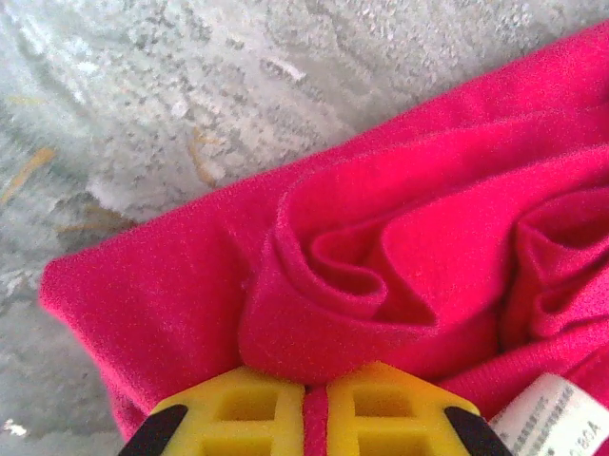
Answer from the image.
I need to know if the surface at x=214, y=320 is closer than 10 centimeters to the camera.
yes
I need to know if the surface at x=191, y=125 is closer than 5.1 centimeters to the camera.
no
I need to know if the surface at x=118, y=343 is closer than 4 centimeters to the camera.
no
